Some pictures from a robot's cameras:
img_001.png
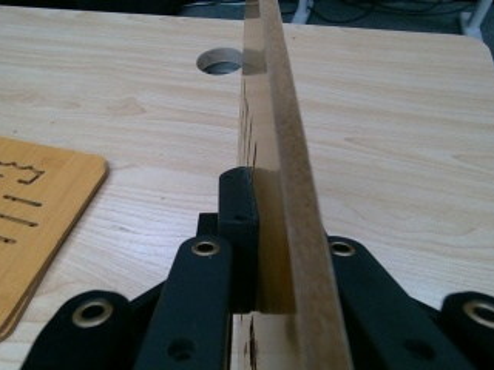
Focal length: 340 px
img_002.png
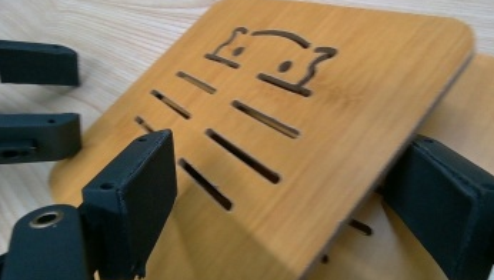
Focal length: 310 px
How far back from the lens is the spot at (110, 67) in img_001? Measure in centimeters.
around 34.1 centimetres

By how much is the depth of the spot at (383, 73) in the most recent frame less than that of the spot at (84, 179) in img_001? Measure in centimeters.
13.9 centimetres

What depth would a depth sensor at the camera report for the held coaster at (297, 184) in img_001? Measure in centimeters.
around 6.8 centimetres

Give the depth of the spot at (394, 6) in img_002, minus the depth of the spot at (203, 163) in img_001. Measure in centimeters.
-10.5 centimetres

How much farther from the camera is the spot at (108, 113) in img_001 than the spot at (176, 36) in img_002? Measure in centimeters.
10.4 centimetres

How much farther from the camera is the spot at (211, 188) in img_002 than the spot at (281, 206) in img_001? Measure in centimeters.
2.9 centimetres

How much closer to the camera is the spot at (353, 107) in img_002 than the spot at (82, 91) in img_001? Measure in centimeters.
21.9 centimetres

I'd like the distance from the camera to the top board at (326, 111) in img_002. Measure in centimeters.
around 9.2 centimetres

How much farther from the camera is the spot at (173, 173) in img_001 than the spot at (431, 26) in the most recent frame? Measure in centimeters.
14.9 centimetres

